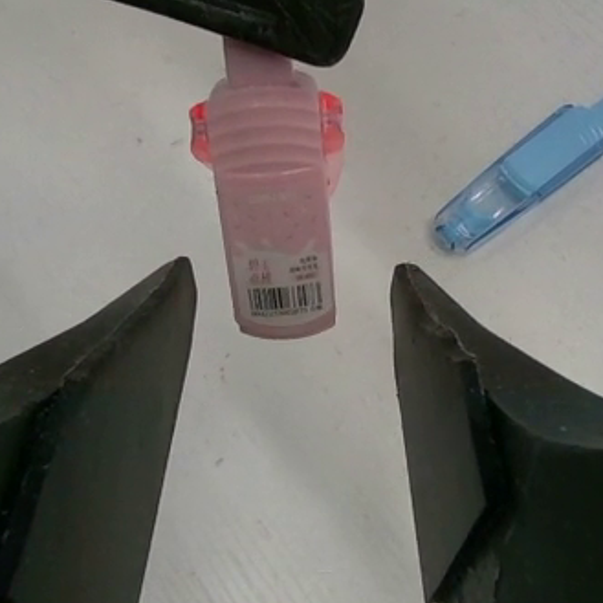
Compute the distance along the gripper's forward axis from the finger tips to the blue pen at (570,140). 12.9 cm
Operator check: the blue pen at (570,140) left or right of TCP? Right
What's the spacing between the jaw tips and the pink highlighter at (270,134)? 4.2 cm
